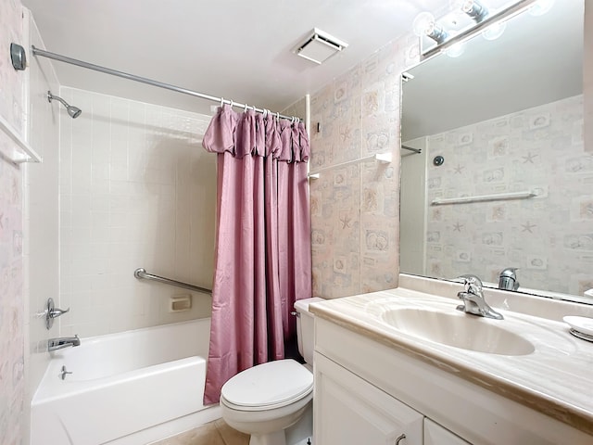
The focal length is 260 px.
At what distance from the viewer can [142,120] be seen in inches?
79.9

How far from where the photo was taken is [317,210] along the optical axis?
5.91ft

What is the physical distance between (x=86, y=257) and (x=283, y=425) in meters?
1.69

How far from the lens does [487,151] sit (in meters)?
1.00

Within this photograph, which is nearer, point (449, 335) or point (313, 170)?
point (449, 335)

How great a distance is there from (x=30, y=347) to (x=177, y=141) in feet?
5.20

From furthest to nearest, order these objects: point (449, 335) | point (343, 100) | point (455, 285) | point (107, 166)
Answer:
point (107, 166) > point (343, 100) > point (455, 285) > point (449, 335)

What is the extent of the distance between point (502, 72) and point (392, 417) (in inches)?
48.2

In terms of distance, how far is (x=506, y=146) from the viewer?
95 cm

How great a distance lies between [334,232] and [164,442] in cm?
149

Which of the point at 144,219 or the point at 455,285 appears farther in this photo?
the point at 144,219

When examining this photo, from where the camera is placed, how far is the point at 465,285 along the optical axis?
3.20 ft

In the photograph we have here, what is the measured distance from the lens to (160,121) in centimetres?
210

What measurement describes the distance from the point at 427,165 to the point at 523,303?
64 cm

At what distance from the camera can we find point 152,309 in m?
2.04

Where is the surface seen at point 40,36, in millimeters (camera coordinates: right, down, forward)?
(-1244, -902, 1284)

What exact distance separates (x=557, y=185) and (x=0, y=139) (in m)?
1.82

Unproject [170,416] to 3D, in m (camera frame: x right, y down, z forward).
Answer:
(-0.69, 1.06, 1.45)

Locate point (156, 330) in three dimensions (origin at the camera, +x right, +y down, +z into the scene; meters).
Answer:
(-1.06, 0.82, 2.00)

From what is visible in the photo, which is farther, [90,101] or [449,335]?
[90,101]

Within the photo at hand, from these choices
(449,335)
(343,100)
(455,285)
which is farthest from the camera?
(343,100)

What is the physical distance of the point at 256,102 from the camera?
1.99 m

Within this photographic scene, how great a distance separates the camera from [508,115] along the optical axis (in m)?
0.95
